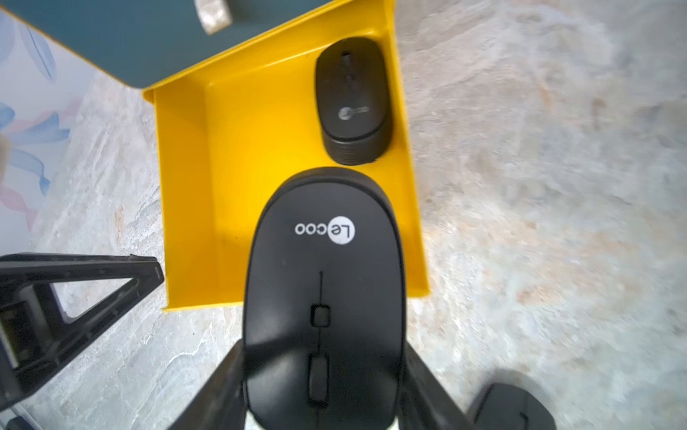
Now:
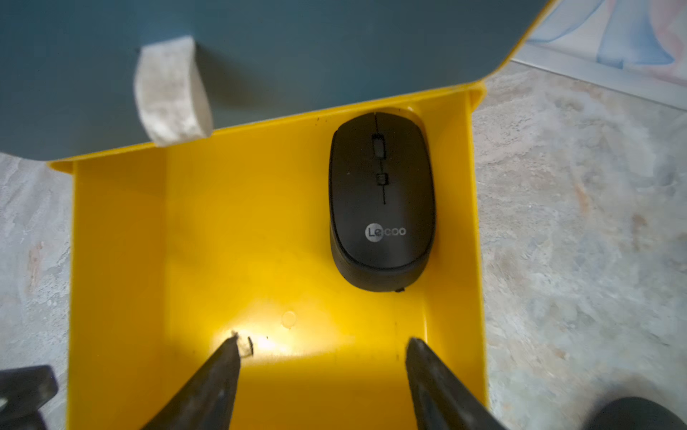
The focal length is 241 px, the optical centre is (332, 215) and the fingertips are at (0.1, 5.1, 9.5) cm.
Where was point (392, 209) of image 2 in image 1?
[357, 95]
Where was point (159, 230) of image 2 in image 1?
[205, 157]
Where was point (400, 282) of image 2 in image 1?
[369, 151]
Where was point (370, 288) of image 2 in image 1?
[351, 162]
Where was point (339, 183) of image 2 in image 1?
[321, 90]
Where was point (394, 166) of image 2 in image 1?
[357, 68]
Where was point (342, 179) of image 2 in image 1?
[323, 86]
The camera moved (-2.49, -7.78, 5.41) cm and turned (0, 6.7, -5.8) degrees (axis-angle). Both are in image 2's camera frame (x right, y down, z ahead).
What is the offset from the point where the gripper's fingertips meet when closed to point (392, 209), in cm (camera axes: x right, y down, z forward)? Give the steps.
Match in image 1: (357, 95)
Lens distortion: small, but non-square pixels can throw off triangulation
Estimated depth ≈ 13.7 cm
Right of the camera = (x - centre x) · depth / focal length = (392 - 332) · 13.7 / 241 = 3.4 cm
Down from the camera = (y - centre y) · depth / focal length = (209 - 215) · 13.7 / 241 = -0.3 cm
Offset = (right, down, depth) - fingertips = (3.4, -0.3, 13.7) - (0.1, 5.1, 9.5) = (3.3, -5.4, 4.2) cm
Between the fingers? no
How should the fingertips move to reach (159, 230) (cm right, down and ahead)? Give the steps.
Match in image 1: (205, 157)
Lens distortion: small, but non-square pixels can throw off triangulation
Estimated depth ≈ 17.0 cm
Right of the camera = (x - centre x) · depth / focal length = (159 - 332) · 17.0 / 241 = -12.2 cm
Down from the camera = (y - centre y) · depth / focal length = (230 - 215) · 17.0 / 241 = 1.1 cm
Offset = (right, down, depth) - fingertips = (-12.2, 1.1, 17.0) - (0.1, 5.1, 9.5) = (-12.3, -4.0, 7.5) cm
Between the fingers? no
